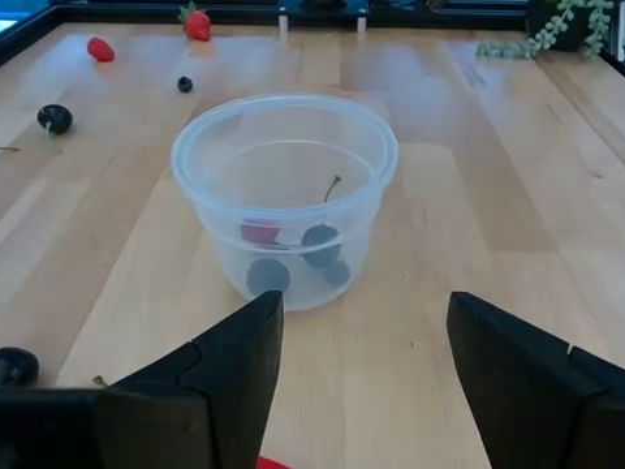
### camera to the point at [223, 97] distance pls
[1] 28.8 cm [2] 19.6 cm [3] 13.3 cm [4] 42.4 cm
[4]

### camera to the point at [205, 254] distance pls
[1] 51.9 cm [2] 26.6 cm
[2]

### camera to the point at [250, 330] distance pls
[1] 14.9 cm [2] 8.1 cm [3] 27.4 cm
[2]

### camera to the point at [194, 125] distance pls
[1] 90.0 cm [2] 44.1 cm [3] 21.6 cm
[3]

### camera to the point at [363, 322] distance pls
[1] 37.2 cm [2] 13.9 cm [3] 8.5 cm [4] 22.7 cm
[4]

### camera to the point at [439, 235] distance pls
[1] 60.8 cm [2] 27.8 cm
[2]

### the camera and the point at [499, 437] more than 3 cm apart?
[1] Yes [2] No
[1]

